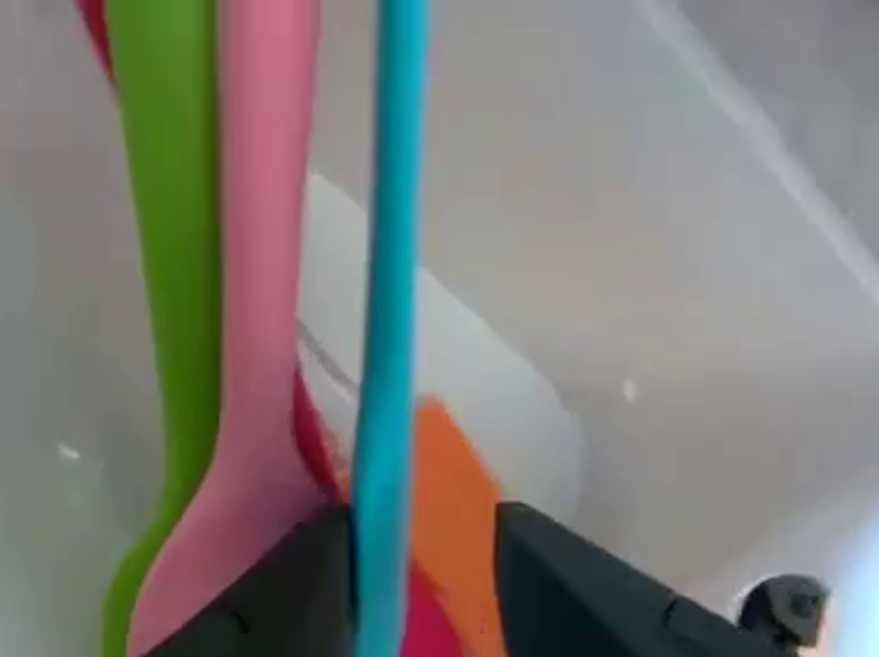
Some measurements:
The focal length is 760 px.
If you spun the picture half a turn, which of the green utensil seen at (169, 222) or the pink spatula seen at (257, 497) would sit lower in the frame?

the green utensil

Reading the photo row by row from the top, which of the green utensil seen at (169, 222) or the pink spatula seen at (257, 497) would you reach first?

the green utensil

